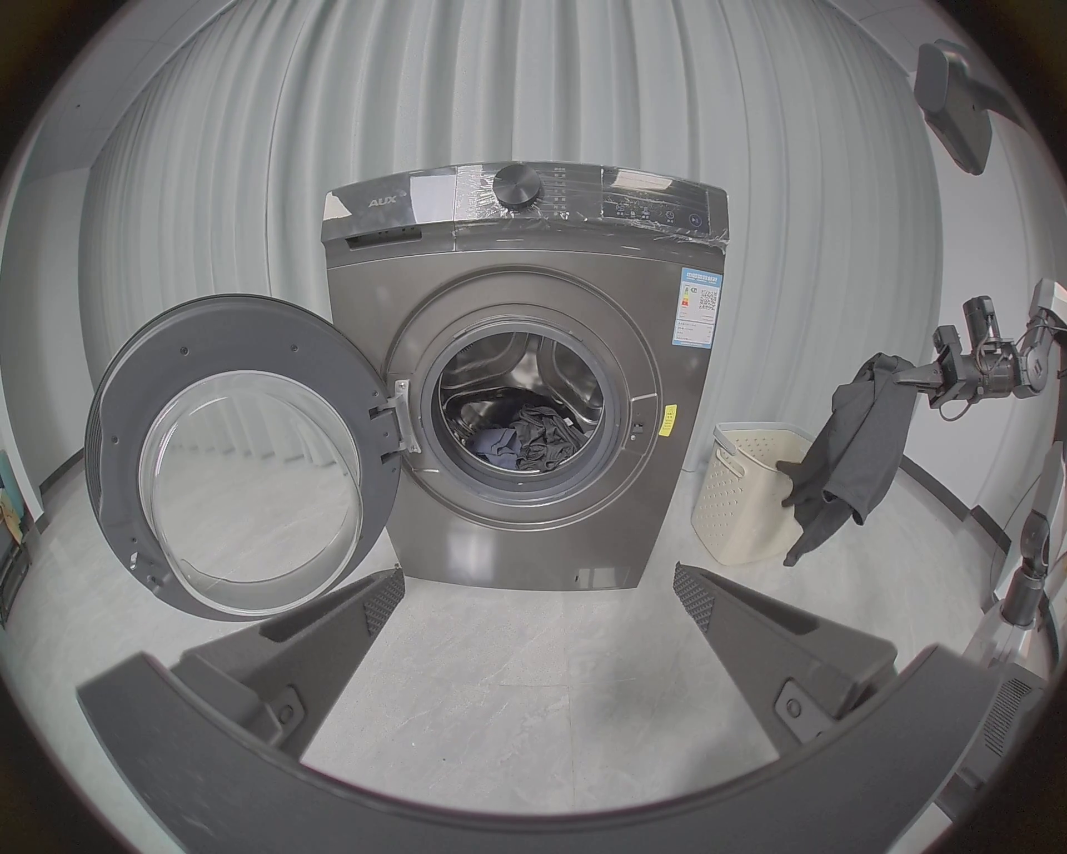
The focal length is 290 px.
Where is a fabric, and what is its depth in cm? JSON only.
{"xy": [498, 446], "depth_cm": 62.5}
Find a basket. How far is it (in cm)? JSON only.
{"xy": [742, 523], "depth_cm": 61.7}
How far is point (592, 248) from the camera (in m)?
0.332
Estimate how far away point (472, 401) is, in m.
0.765
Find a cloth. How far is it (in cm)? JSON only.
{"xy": [550, 440], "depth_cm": 66.4}
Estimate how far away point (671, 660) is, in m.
0.479
